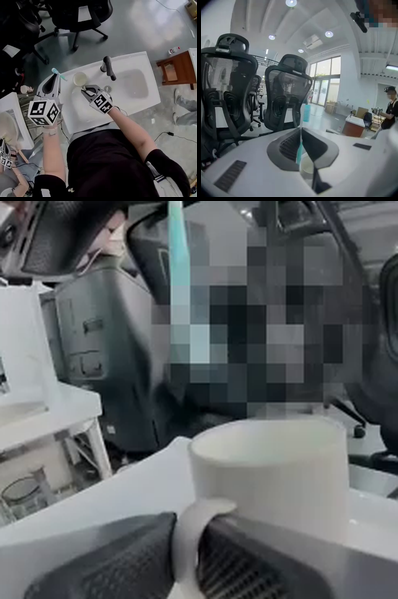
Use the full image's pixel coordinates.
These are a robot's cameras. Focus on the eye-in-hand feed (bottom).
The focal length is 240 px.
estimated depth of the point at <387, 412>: 45.3 centimetres
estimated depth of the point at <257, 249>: 56.9 centimetres
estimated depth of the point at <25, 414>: 61.3 centimetres
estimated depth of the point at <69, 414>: 57.0 centimetres
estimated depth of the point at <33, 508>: 109.2 centimetres
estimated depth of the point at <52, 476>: 111.3 centimetres
